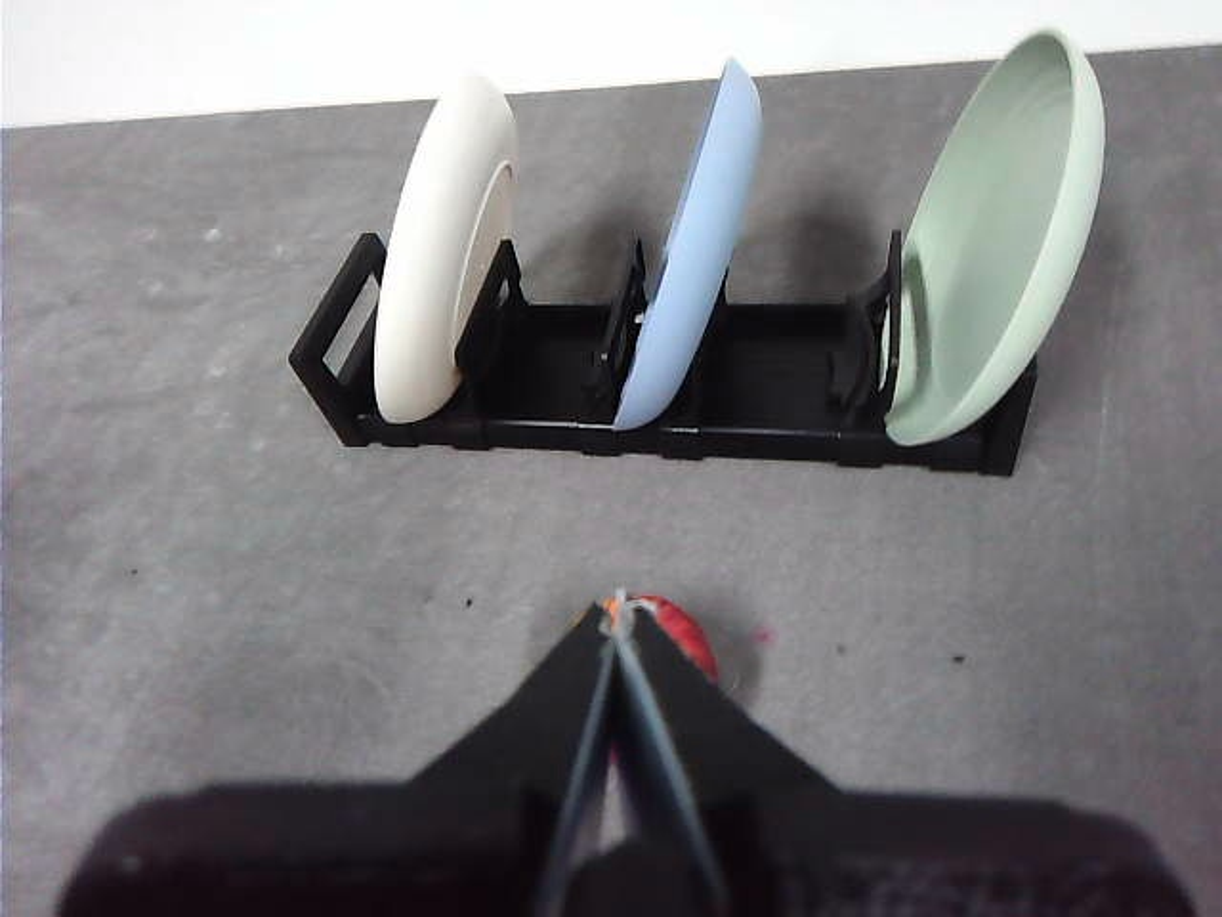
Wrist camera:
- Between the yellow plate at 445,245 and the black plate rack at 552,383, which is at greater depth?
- The black plate rack.
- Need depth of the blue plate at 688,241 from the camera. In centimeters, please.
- 37.1 cm.
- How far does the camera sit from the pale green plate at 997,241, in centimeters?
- 43.3 cm.
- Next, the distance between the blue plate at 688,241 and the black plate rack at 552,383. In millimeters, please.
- 204 mm.
